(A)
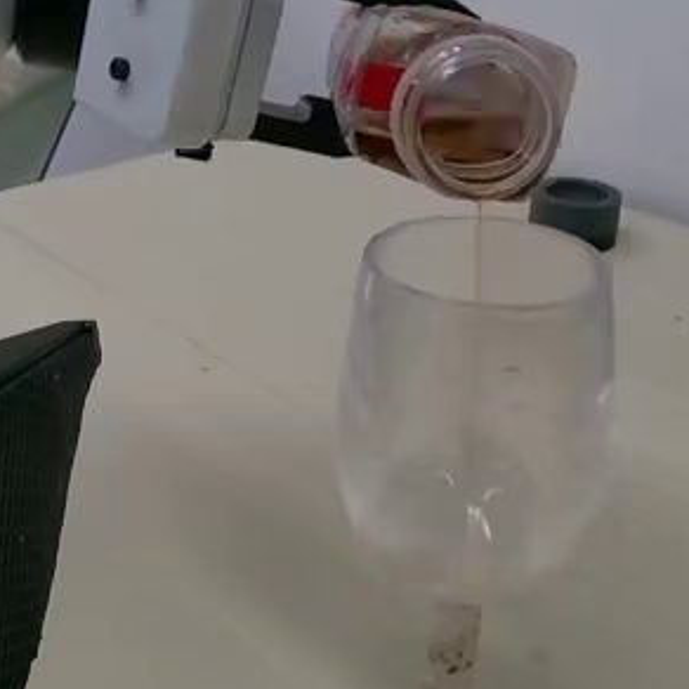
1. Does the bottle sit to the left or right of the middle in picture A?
right
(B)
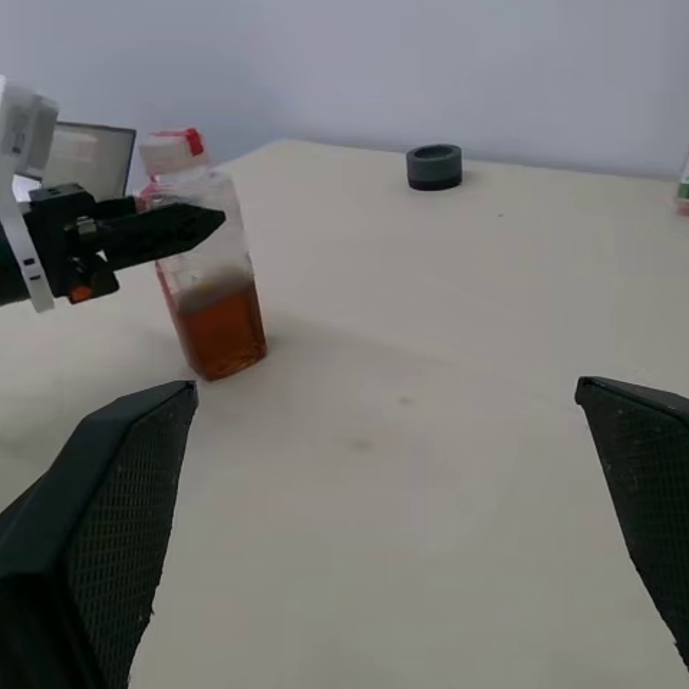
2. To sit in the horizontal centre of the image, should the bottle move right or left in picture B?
right
